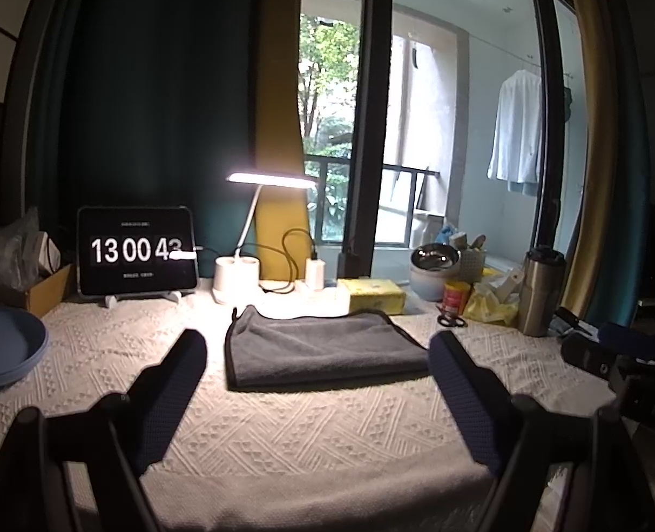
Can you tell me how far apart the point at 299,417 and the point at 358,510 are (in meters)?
0.138

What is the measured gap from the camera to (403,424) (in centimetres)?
34.0

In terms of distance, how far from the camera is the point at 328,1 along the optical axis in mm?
1923

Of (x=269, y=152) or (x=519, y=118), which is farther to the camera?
(x=519, y=118)

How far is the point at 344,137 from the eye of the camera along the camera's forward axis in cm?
255.5

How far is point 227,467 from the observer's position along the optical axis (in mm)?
251

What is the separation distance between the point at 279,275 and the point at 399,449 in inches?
20.29

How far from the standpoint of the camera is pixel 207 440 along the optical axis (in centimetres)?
27.9

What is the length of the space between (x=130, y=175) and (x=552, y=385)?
85.6 cm

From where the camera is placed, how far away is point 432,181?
2.638 m

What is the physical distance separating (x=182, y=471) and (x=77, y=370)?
0.701 ft

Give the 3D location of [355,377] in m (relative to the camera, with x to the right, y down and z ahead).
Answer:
(0.038, 0.151, 0.429)

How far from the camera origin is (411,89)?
247.3 cm

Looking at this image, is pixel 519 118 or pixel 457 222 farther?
pixel 457 222

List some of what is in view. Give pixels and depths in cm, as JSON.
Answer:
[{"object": "white patterned tablecloth", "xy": [317, 439], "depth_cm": 30.8}, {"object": "grey towel", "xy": [323, 350], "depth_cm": 47.2}]

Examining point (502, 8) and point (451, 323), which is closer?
point (451, 323)

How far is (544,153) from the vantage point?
1.078 m

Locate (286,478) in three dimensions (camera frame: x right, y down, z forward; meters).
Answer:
(-0.035, 0.192, 0.251)
